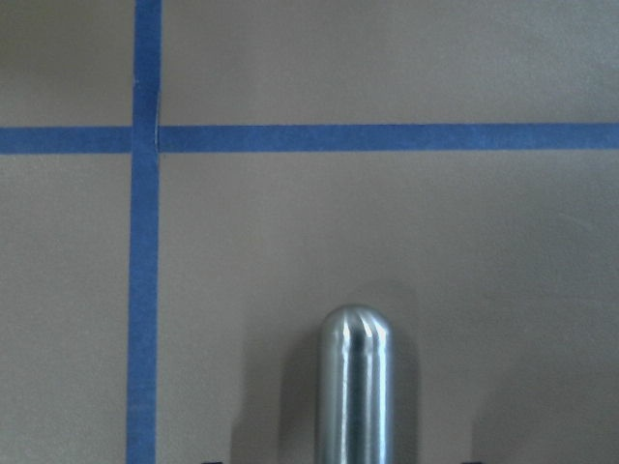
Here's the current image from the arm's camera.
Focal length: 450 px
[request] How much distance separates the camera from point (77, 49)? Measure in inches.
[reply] 6.4in.
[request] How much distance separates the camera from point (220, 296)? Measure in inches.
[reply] 6.1in.
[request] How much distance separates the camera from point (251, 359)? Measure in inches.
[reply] 6.1in.
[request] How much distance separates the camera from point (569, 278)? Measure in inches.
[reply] 6.2in.
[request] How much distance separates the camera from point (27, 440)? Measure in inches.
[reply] 5.9in.
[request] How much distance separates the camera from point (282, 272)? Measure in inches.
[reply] 6.2in.
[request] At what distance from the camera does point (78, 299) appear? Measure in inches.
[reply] 6.1in.
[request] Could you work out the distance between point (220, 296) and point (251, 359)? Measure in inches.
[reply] 1.0in.
